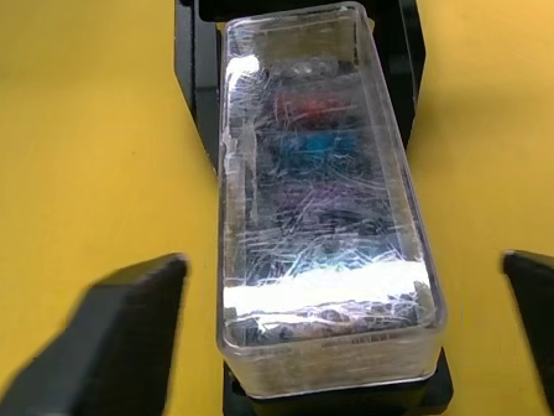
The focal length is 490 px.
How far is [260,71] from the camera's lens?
4.96 inches

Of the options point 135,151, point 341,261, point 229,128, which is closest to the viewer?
point 341,261

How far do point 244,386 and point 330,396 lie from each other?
0.017m

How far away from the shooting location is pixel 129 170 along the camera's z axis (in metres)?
0.159

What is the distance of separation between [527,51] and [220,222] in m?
0.143

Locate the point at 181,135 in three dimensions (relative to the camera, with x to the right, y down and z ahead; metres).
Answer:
(-0.032, -0.024, 0.166)

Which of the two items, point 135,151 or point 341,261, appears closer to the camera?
point 341,261

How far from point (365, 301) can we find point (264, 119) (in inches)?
2.05

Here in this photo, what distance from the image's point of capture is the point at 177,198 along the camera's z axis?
5.95 inches

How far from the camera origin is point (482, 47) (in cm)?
17.9

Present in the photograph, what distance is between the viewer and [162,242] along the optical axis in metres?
0.143

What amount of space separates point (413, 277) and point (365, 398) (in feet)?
0.092

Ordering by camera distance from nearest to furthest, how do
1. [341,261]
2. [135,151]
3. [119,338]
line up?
[119,338], [341,261], [135,151]

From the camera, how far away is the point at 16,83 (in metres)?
0.188

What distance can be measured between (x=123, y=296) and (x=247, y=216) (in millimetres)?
31

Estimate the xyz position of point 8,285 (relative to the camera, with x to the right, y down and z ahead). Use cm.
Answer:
(-7.6, 2.2, 14.0)

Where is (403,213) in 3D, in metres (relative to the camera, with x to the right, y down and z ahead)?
(0.025, 0.001, 0.095)

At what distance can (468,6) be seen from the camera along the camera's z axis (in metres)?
0.194

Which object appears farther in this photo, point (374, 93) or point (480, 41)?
point (480, 41)

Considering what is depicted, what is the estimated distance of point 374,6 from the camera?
17.3 centimetres

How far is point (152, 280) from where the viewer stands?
8.9cm

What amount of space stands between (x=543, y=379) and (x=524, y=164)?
8.1 centimetres

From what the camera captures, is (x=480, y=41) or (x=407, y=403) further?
(x=480, y=41)
